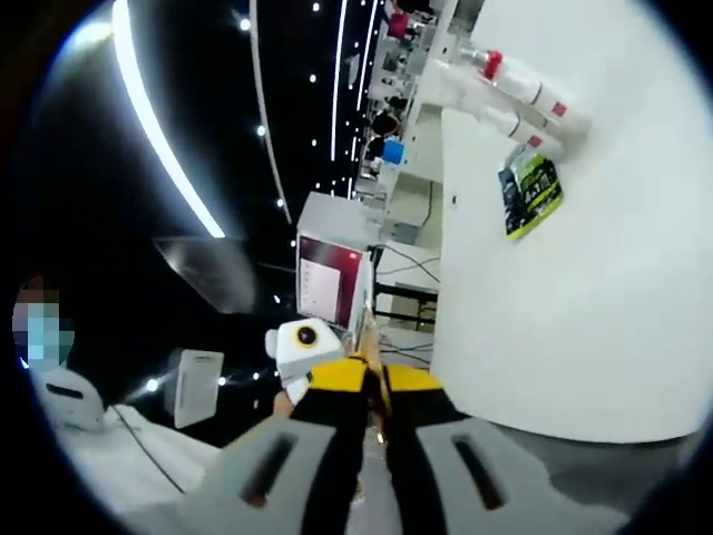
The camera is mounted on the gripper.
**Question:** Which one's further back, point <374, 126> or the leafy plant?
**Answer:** This image doesn't seem to have a leafy plant in it.

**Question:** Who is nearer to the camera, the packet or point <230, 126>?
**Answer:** the packet

